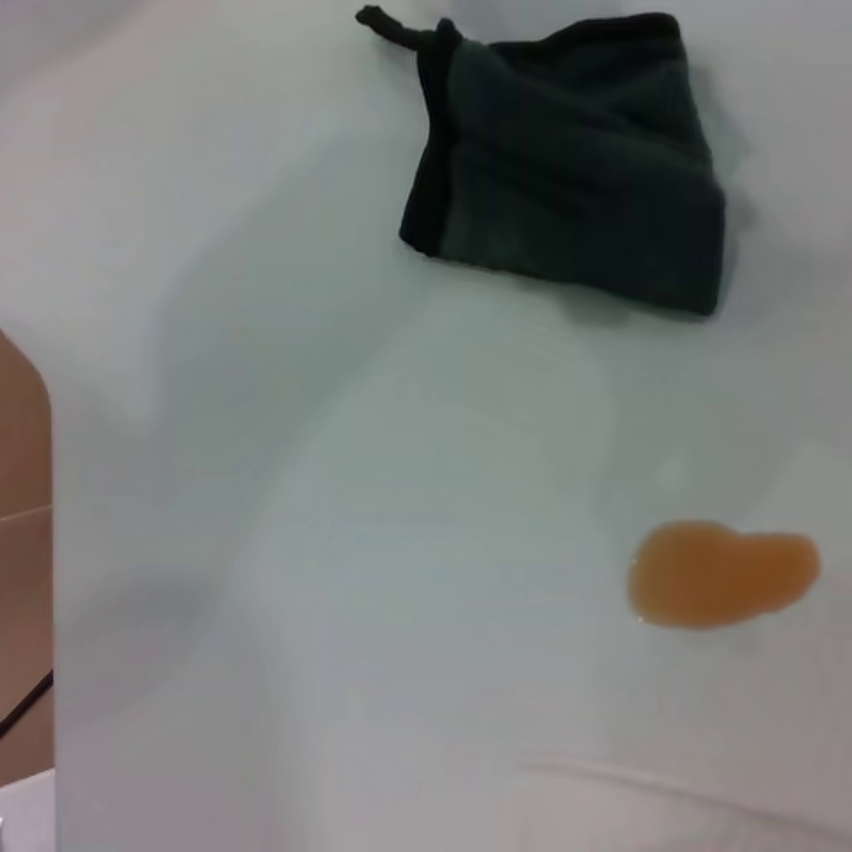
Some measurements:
For the stain at pixel (725, 572), the width is three centimetres.
The estimated distance from the rag at pixel (574, 160) to the stain at pixel (725, 572) is fourteen centimetres.
Lengthwise, the stain at pixel (725, 572) comes in at around five centimetres.
Looking through the camera, the rag at pixel (574, 160) is about thirty-four centimetres away.
